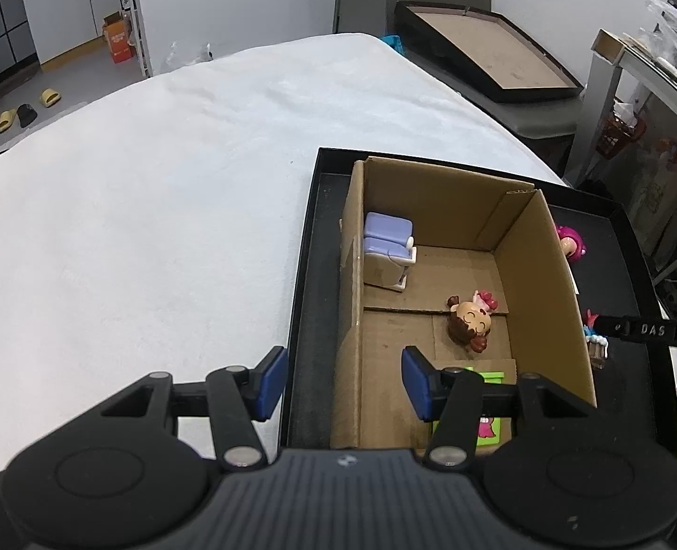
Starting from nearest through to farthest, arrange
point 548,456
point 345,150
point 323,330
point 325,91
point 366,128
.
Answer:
point 548,456 → point 323,330 → point 345,150 → point 366,128 → point 325,91

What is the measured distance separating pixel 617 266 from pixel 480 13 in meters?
0.825

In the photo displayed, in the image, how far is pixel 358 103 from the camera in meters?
0.471

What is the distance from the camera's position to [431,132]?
0.448 metres

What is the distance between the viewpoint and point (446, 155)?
42.1 centimetres

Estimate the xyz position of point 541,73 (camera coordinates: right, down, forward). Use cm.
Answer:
(52.3, -51.9, 68.1)

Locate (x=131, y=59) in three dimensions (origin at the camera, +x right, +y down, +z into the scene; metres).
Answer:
(-1.219, -1.254, 1.491)

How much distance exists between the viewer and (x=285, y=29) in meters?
1.364

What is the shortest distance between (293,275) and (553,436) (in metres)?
0.268

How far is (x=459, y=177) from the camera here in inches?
10.08

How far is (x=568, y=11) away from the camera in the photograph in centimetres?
57.1

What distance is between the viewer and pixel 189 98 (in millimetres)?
465

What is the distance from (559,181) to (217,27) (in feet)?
4.877

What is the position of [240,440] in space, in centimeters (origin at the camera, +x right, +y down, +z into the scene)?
(-2.1, 3.5, 6.6)

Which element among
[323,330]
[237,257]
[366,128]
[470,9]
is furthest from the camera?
[470,9]

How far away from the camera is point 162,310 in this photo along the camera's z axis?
28.0cm

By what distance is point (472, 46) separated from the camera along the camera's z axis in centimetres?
64.0

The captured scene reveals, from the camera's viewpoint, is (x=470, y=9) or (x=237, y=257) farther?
(x=470, y=9)

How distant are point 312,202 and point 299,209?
1.03 inches

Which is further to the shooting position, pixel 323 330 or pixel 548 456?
pixel 323 330

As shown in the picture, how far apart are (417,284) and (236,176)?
0.759ft

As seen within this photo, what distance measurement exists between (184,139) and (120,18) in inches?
73.56

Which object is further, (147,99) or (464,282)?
(147,99)
